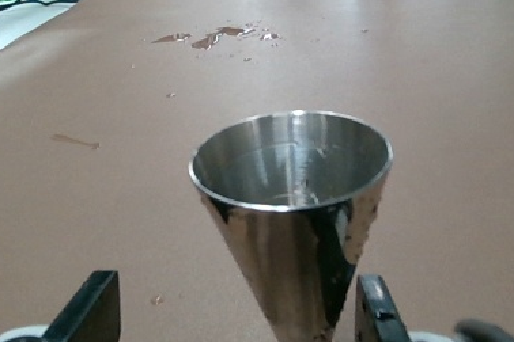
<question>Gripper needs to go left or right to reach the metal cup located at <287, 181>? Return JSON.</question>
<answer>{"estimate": "right"}</answer>
